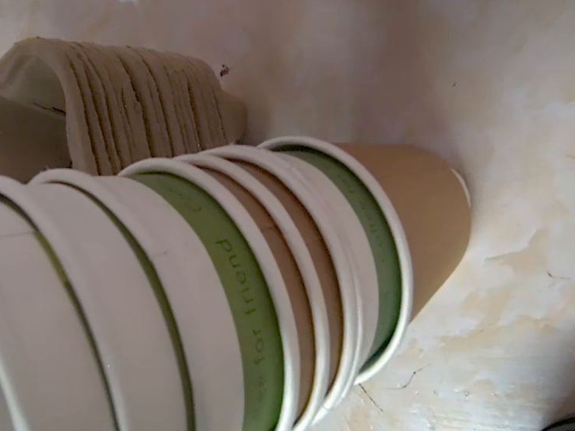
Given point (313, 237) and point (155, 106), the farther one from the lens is point (155, 106).
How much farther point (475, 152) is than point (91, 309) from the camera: 15.8 cm.
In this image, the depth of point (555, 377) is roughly 23.6 cm.
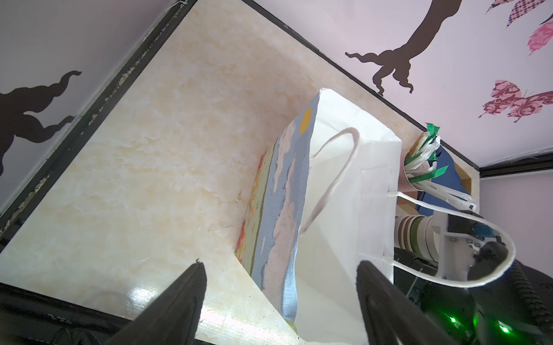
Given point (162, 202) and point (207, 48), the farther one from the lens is point (207, 48).
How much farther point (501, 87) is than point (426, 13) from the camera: 8.6 cm.
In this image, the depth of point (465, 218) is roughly 25.6 cm.
